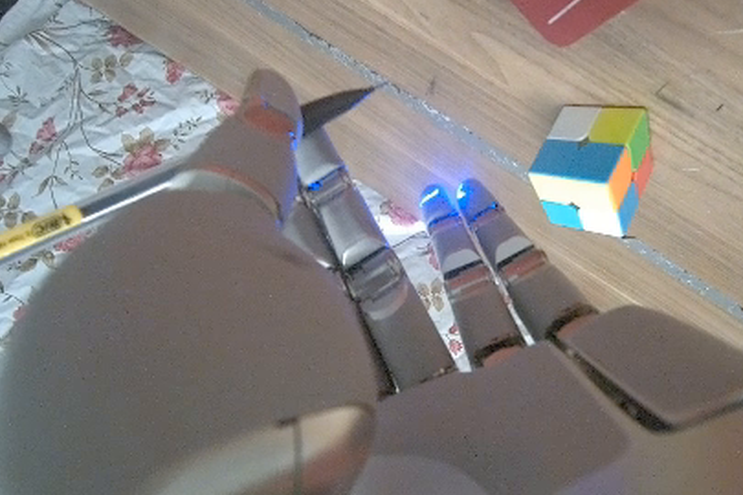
* **estimated width of the cube:** 6.6 cm
